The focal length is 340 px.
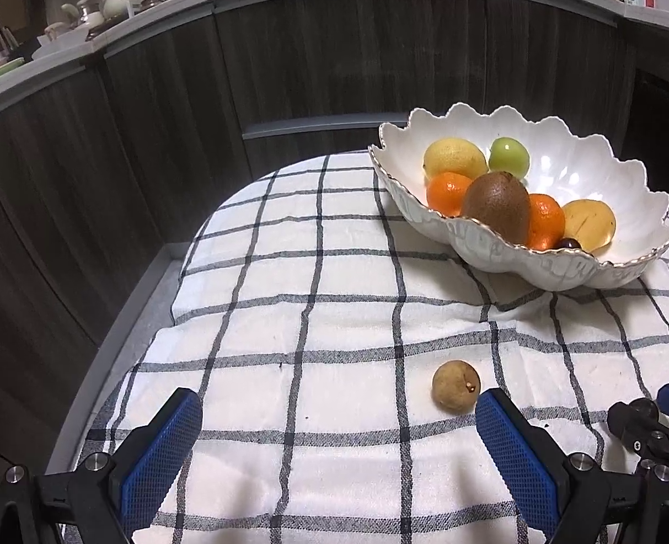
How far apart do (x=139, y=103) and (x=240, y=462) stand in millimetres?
932

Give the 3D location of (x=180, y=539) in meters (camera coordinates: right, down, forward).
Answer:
(-0.080, 0.133, 0.118)

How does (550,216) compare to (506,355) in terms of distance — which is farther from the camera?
(550,216)

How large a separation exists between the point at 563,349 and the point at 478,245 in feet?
0.304

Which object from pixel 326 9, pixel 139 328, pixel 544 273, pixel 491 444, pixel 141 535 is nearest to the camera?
pixel 491 444

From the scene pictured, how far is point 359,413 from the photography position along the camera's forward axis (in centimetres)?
17.1

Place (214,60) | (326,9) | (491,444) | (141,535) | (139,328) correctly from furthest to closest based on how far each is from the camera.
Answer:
(139,328) → (214,60) → (326,9) → (141,535) → (491,444)

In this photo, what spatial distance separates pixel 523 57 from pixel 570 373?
2.401 feet

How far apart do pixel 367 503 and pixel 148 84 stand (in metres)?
0.961

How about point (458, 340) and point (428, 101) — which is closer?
point (458, 340)

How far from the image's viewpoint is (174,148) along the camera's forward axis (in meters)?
0.820

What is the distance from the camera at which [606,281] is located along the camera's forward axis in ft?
0.567

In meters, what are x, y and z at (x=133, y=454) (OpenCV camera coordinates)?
(-0.051, 0.045, 0.065)

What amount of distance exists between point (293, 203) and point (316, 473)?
26.7 centimetres

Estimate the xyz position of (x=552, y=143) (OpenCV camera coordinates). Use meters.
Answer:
(0.256, -0.157, 0.321)

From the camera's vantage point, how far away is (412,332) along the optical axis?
20.5 cm

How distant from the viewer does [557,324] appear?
0.644 feet

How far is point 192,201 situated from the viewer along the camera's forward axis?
0.939 meters

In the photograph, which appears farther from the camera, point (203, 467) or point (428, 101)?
point (428, 101)

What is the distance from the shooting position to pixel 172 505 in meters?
0.133

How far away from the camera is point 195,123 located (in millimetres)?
770

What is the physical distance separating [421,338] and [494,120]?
1.007ft

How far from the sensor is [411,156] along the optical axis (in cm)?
32.2
